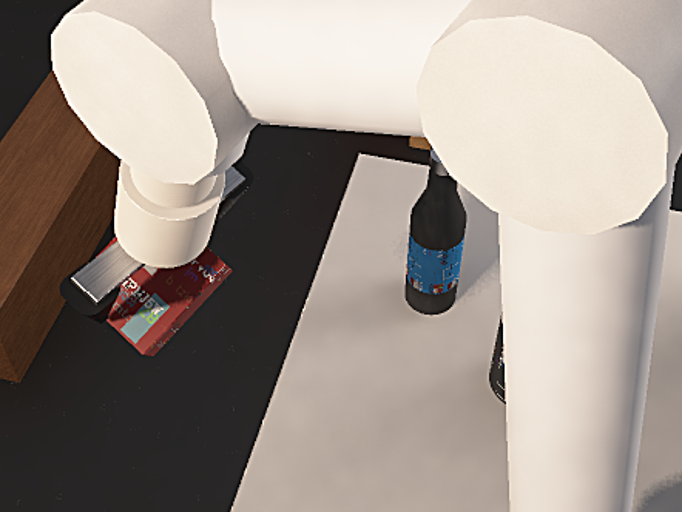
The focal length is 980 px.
Along the camera's viewing axis, the bottle at (435,242) is 1036 millimetres out.
Point (662,370) appears at a camera distance of 1085 millimetres.
The straight-line distance between point (465,201) and the bottle at (435,242) is 228 millimetres.
The 3D distance between point (662,370) and point (565,82) comes to 833 millimetres.
The range from the camera to point (565,82) is 323 millimetres.
